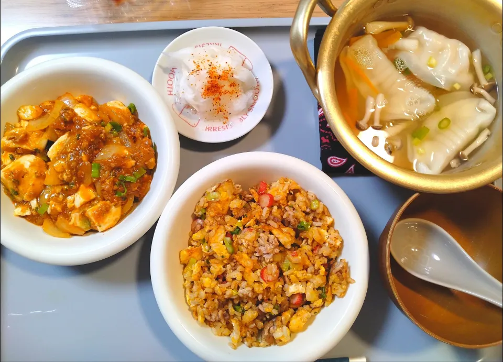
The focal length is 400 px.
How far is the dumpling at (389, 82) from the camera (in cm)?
33.9
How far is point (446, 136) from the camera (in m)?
0.331
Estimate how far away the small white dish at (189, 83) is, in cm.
38.3
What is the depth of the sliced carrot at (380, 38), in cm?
34.0
